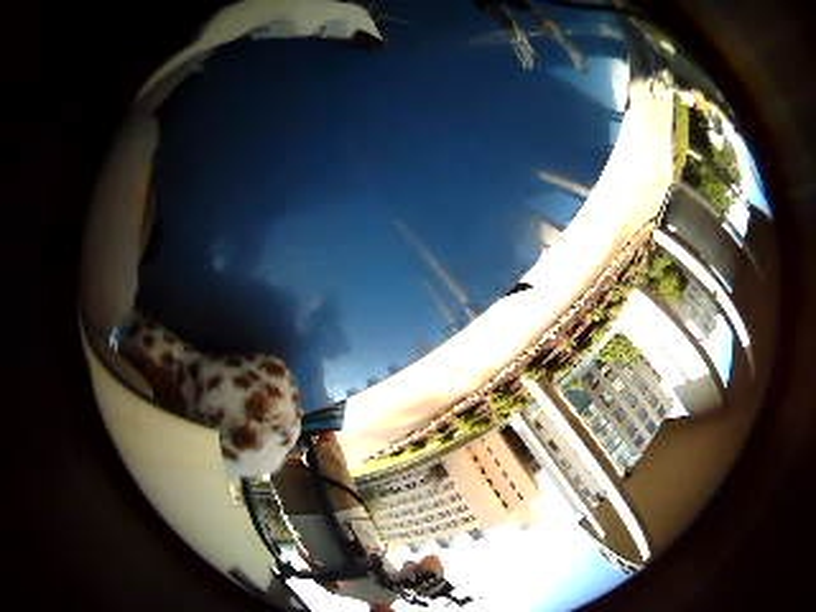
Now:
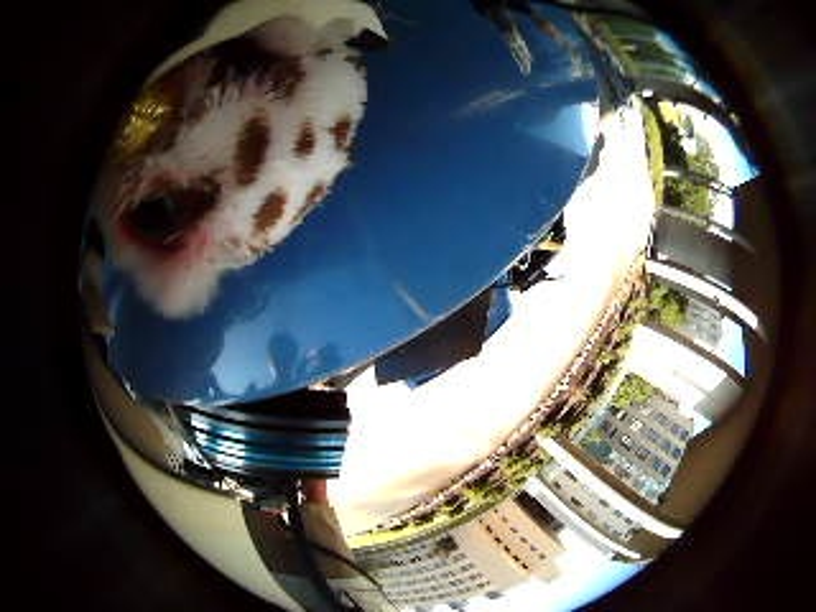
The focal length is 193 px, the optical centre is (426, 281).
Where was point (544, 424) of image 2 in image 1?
[529, 367]
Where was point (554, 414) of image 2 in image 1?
[540, 359]
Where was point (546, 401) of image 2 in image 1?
[534, 346]
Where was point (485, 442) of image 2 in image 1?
[474, 379]
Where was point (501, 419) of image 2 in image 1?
[489, 358]
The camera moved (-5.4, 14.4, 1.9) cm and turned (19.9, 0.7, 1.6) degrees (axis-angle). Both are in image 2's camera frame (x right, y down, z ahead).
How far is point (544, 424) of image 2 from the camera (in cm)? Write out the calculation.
Same point in image 1: (529, 367)
Lens distortion: too large to triangulate
Depth ≈ 333.8 cm
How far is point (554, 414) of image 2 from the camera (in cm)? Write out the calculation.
Same point in image 1: (540, 359)
Lens distortion: too large to triangulate
Depth ≈ 337.0 cm
